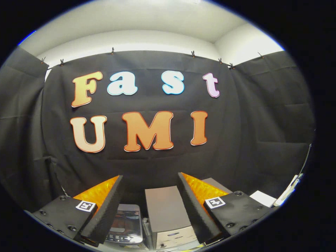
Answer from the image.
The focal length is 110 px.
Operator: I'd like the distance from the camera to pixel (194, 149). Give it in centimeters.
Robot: around 101.9cm
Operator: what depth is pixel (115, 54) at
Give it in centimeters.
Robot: around 81.7cm
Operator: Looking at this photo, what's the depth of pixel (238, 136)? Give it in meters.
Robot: around 1.218m
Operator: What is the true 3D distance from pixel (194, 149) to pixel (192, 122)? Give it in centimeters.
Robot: around 28.7cm
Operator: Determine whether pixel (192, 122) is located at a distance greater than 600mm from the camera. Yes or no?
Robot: yes
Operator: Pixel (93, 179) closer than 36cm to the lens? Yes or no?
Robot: no
